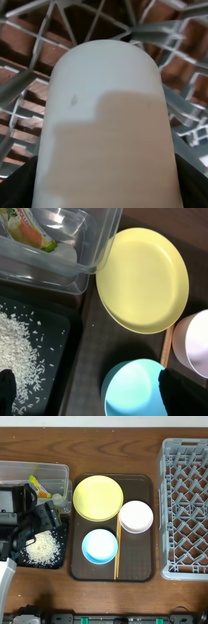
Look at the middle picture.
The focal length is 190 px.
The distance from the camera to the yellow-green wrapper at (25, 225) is 23.8 cm.
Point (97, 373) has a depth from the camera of 30.7 cm.
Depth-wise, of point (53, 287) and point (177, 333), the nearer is point (53, 287).
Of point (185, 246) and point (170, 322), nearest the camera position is point (170, 322).
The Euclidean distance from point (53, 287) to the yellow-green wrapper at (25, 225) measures 9.5 cm.
